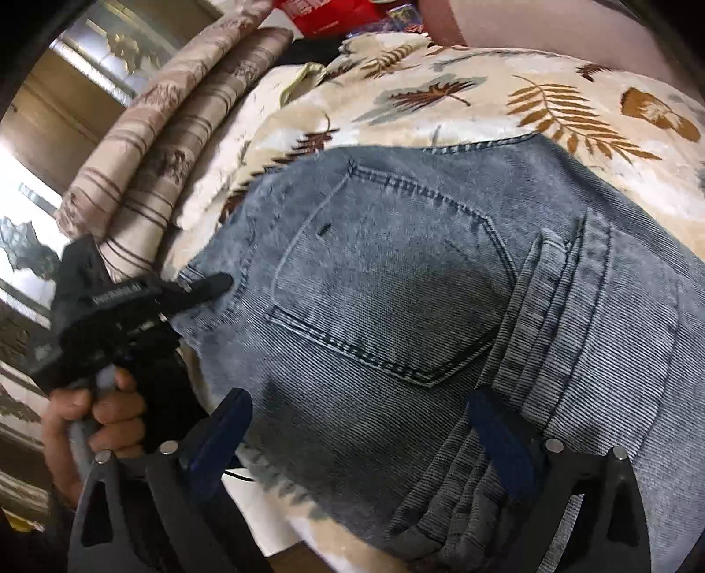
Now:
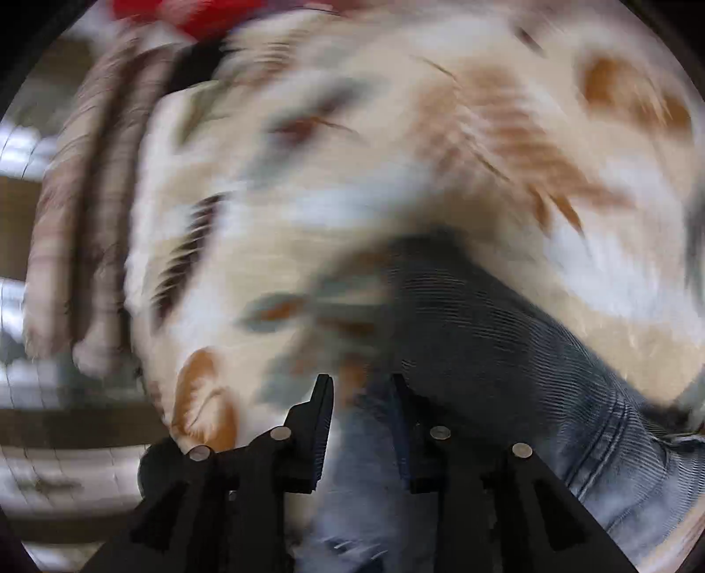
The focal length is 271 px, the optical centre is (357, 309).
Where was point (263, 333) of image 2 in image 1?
hidden
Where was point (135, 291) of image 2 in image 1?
[194, 210]
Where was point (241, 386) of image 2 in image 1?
hidden
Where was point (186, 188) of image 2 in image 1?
[299, 117]
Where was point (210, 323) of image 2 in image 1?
hidden
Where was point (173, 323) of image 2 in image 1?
hidden
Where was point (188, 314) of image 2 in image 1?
hidden
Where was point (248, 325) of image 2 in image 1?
hidden
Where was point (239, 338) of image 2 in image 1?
hidden
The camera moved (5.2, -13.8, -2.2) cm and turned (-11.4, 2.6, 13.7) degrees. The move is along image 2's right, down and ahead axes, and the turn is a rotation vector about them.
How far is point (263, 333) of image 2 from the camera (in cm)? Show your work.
Match in image 1: hidden, so can't triangulate
Depth ≈ 19.9 cm
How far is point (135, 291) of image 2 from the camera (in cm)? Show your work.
Match in image 1: (194, 210)
Lens distortion: too large to triangulate
Depth ≈ 36.0 cm
